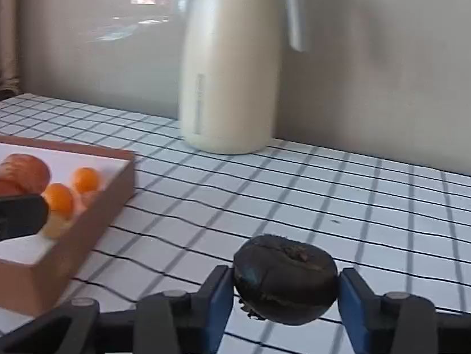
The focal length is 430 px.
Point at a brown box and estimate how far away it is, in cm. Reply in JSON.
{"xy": [26, 274], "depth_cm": 22.8}
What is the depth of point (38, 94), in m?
0.801
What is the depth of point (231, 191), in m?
0.471
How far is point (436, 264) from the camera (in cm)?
37.2
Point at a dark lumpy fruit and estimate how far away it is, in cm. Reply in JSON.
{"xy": [285, 282], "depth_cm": 13.4}
